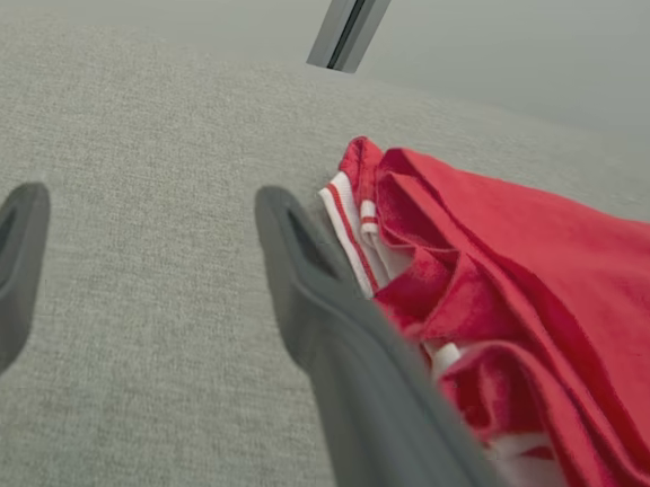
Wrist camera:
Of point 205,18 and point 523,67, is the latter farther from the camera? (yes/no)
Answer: Yes
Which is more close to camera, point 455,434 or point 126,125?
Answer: point 455,434
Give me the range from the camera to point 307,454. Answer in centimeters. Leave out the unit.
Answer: 17.3
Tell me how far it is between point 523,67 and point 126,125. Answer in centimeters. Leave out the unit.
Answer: 66.6
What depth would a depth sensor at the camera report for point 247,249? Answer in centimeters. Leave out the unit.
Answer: 22.2
